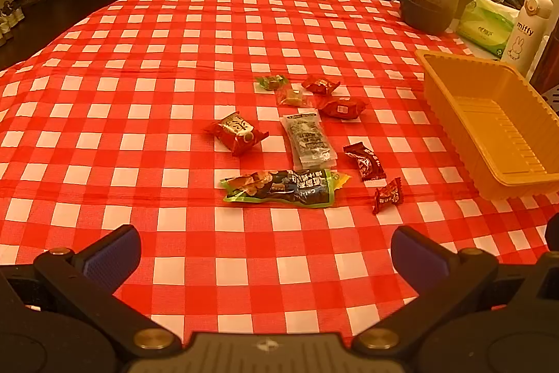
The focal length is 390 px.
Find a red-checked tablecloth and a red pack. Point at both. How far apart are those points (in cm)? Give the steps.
Red-checked tablecloth: pixel (174, 57), depth ≈ 57.2 cm
Red pack: pixel (237, 131), depth ≈ 41.8 cm
Difference in the image plane ≈ 15.9 cm
Depth difference = 57.2 − 41.8 = 15.4 cm
Total distance = √(difference in the image plane² + depth difference²) = √(15.9² + 15.4²) = 22.1 cm
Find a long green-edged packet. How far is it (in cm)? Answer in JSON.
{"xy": [285, 188], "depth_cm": 37.9}
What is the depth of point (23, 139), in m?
0.410
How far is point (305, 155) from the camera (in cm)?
41.8
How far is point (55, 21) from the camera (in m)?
2.226
